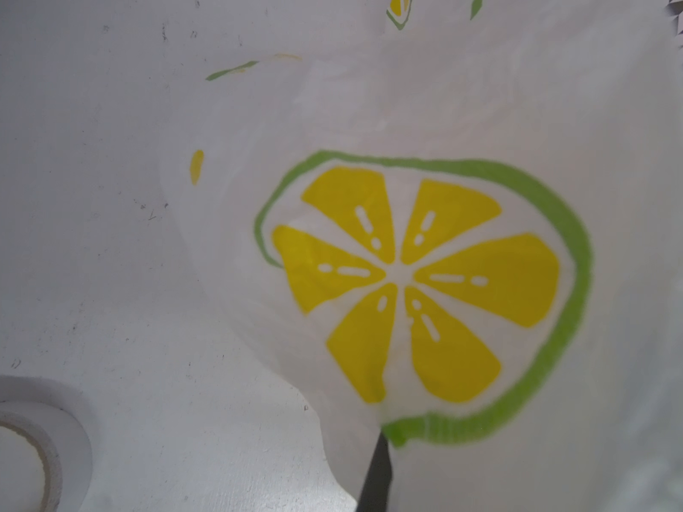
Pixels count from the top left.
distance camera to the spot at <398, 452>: 7.5cm
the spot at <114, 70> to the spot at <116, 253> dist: 14.5cm
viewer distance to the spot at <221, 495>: 20.7cm
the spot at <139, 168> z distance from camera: 25.8cm
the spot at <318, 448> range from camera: 22.1cm
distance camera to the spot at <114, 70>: 27.6cm
